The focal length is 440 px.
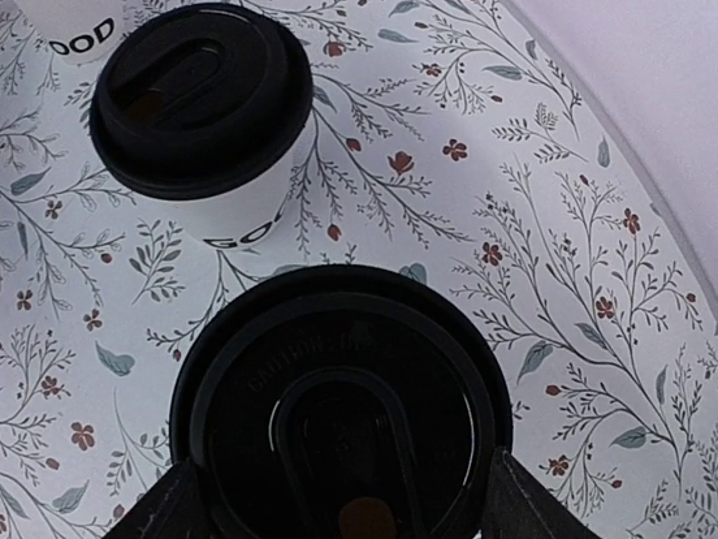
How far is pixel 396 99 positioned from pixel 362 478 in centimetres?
25.8

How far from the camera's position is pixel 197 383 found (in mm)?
100

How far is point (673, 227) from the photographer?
0.29m

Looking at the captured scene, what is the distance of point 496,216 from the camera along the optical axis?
10.77 inches

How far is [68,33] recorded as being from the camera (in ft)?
0.78

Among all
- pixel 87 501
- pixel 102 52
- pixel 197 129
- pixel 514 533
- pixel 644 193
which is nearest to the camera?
pixel 514 533

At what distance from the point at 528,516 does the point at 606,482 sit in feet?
0.74

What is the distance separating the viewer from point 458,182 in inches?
10.93

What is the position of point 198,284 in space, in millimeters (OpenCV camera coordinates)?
(-91, 9, 240)

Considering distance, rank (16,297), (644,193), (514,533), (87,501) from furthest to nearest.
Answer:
1. (644,193)
2. (16,297)
3. (87,501)
4. (514,533)

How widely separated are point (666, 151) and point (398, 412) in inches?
13.08

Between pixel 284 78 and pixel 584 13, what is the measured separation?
0.978ft

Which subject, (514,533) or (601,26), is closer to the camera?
(514,533)

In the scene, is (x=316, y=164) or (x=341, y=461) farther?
(x=316, y=164)

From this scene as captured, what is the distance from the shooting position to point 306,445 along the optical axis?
3.69 inches

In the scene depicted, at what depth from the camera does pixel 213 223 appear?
0.625 feet

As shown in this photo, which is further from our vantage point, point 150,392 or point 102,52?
point 102,52

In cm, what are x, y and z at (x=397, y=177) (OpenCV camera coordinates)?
(2.4, -5.7, 27.3)

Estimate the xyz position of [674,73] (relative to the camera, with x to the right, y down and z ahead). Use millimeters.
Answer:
(236, -141, 249)

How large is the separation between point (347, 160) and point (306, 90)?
0.401 ft

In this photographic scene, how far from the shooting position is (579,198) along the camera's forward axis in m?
0.29

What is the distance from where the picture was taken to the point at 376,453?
0.09 metres

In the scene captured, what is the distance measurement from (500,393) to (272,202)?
0.472 ft
